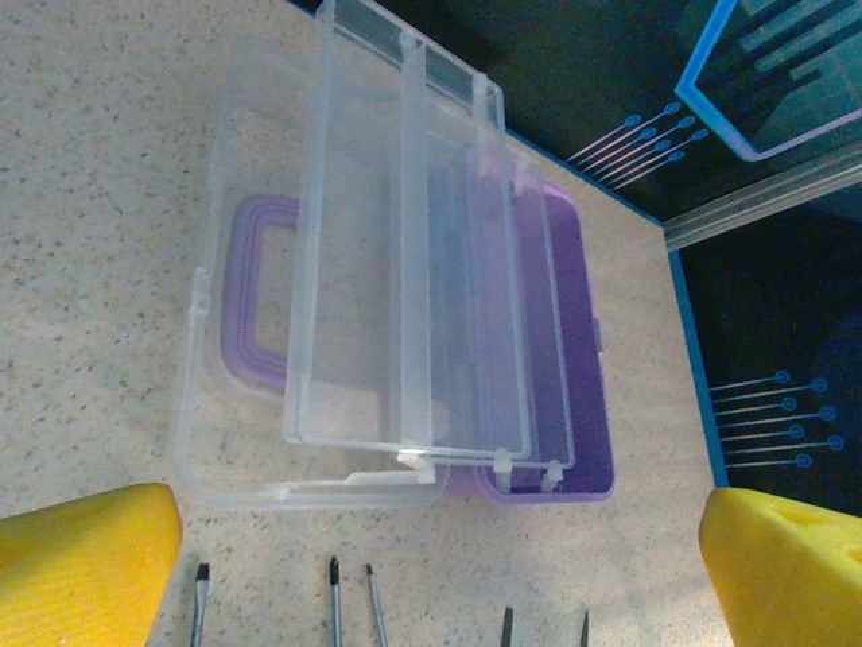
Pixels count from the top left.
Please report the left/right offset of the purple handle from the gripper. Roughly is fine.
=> left by 5 inches
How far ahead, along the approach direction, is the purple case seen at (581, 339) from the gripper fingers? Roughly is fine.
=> about 13 inches
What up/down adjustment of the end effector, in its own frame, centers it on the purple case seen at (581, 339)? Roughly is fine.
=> down by 6 inches
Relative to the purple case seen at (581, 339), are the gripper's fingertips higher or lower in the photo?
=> lower
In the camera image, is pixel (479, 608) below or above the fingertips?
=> below
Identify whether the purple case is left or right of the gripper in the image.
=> right
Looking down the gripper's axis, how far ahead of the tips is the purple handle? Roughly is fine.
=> about 9 inches
